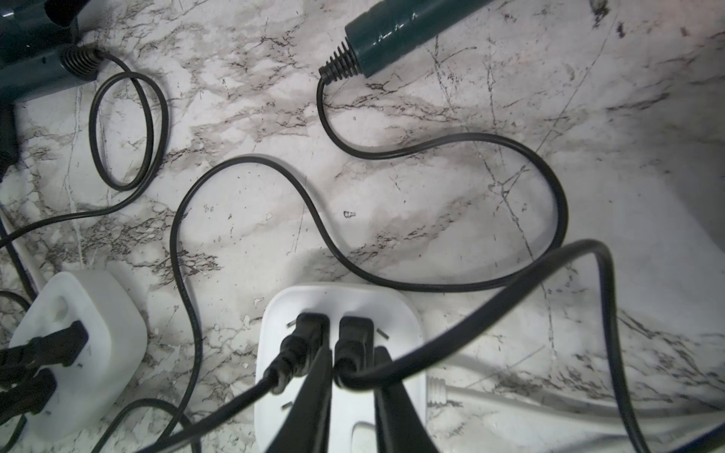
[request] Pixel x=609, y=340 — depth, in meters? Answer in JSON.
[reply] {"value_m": 0.134}
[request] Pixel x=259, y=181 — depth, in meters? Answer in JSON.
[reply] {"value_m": 0.204}
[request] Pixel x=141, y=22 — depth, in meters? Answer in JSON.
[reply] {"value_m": 0.267}
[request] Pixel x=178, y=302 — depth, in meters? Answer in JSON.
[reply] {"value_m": 0.207}
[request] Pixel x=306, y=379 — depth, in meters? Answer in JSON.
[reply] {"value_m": 0.077}
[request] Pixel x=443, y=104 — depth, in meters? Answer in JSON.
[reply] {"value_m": 0.176}
